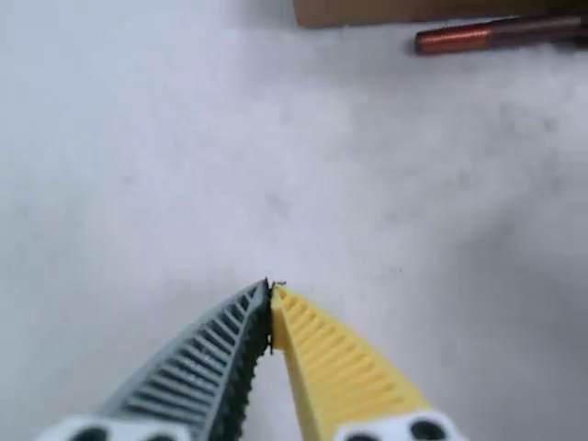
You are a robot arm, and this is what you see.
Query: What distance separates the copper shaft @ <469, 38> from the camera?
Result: 0.210 meters
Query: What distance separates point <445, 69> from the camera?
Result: 0.225 meters
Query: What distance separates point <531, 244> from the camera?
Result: 0.191 meters
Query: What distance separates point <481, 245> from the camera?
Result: 0.194 meters
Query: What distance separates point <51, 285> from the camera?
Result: 0.228 meters
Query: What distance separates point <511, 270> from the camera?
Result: 0.189 meters
